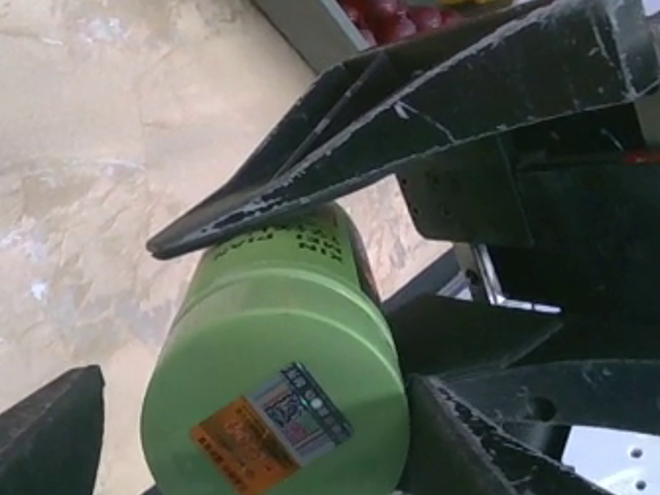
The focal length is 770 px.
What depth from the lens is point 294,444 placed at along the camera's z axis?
140 millimetres

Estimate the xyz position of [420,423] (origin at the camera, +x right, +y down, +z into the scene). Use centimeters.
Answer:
(1.5, 2.8, 12.5)

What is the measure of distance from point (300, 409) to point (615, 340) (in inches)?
3.24

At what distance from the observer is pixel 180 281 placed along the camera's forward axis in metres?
0.407

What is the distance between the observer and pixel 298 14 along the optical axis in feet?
1.410

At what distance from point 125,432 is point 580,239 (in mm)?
270

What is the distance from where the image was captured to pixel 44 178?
0.341 m

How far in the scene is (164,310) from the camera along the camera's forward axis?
0.400m

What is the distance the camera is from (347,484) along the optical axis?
143mm

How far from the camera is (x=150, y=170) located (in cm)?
39.0

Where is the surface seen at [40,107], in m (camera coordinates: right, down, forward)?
(-0.130, -0.063, 0.338)

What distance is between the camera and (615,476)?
1.373 feet

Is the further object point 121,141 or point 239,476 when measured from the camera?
point 121,141

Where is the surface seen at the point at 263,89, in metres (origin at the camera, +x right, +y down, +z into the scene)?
(-0.040, -0.094, 0.458)

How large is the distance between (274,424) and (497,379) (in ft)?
0.227

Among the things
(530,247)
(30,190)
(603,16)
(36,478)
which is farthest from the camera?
(30,190)

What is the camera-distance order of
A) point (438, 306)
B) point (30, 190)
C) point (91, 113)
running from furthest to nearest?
point (91, 113) → point (30, 190) → point (438, 306)

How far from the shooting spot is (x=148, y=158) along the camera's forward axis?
1.276ft

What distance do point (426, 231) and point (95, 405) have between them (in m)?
0.132

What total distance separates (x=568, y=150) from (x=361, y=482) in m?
0.097

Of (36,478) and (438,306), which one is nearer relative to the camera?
(36,478)

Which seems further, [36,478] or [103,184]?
[103,184]

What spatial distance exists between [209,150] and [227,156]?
1.5cm
